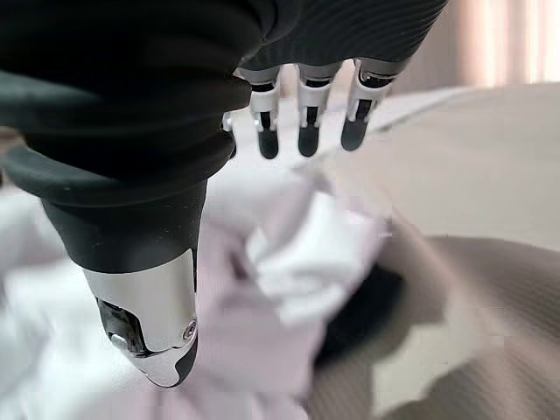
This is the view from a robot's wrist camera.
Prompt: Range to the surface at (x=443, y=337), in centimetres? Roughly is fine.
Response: Estimated at 11 centimetres.

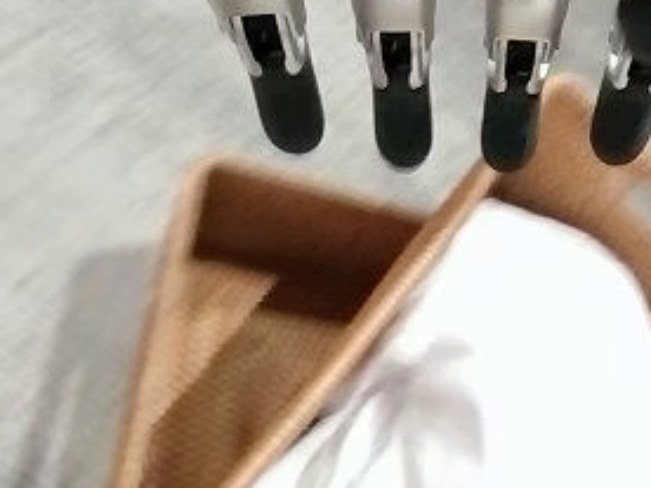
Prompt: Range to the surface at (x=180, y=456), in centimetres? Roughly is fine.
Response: Estimated at 45 centimetres.

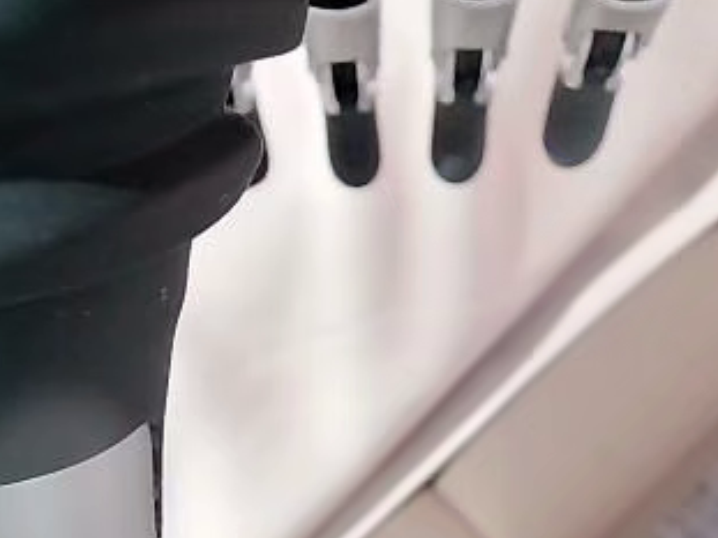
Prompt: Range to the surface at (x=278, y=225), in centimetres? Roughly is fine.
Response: Estimated at 30 centimetres.

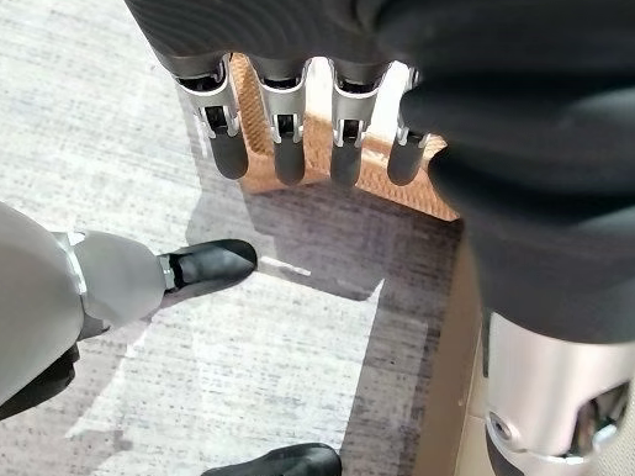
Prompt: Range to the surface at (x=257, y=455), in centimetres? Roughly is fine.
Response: Estimated at 49 centimetres.

